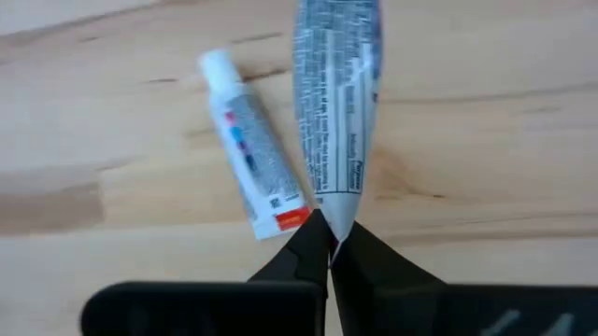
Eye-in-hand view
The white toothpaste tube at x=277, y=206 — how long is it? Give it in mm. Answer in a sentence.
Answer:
Based on the photo, the length of the white toothpaste tube at x=277, y=206 is estimated at 102 mm.
